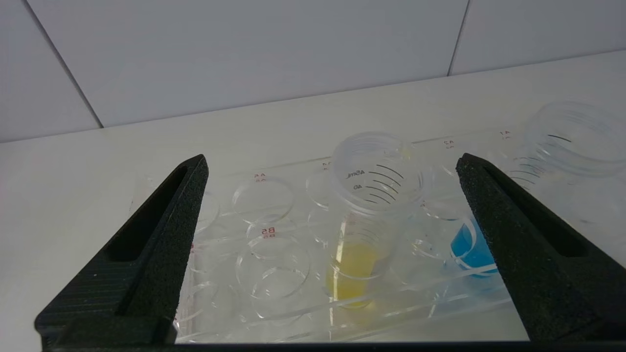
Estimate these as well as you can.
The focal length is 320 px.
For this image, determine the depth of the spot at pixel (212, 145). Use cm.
Estimated at 30.4 cm.
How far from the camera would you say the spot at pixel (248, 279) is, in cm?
It's about 20.2 cm away.
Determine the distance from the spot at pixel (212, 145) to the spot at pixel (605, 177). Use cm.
roughly 33.8 cm
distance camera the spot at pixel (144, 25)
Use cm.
It's 27.5 cm away.
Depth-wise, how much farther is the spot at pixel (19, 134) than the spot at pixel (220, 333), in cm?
By about 13.8 cm.
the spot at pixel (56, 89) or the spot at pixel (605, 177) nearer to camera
The spot at pixel (605, 177) is nearer.
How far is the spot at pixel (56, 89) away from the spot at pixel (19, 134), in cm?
About 7.2 cm apart.
